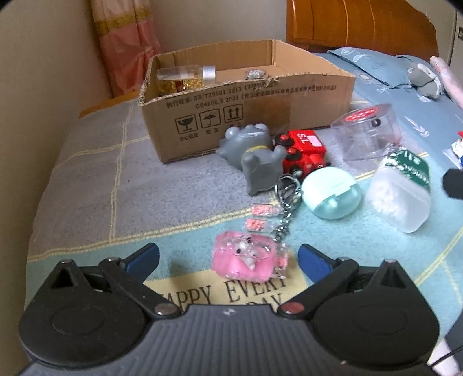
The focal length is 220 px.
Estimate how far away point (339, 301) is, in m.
0.06
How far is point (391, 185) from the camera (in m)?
0.14
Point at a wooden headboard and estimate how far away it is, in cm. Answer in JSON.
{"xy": [330, 31], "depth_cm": 82.6}
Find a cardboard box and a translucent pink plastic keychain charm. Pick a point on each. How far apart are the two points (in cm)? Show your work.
Cardboard box: pixel (306, 92), depth ≈ 20.7 cm
Translucent pink plastic keychain charm: pixel (246, 256), depth ≈ 13.2 cm
Offset in the image plane ≈ 16.9 cm
Depth offset = 20.7 − 13.2 = 7.5 cm
Straight-line distance = √(offset in the image plane² + depth offset²) = √(16.9² + 7.5²) = 18.5 cm
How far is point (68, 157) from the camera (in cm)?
25.8
